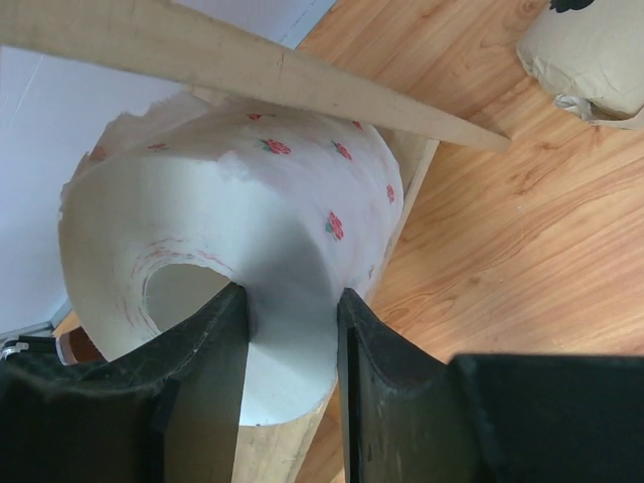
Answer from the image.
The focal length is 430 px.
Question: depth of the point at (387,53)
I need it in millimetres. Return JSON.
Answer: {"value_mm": 456}

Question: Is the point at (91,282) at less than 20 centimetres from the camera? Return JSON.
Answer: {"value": true}

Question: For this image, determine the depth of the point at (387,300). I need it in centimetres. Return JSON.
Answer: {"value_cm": 49.2}

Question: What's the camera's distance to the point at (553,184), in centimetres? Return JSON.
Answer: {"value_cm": 39.1}

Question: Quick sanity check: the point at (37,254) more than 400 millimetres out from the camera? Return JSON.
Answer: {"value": true}

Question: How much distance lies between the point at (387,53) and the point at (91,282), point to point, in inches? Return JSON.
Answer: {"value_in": 15.9}

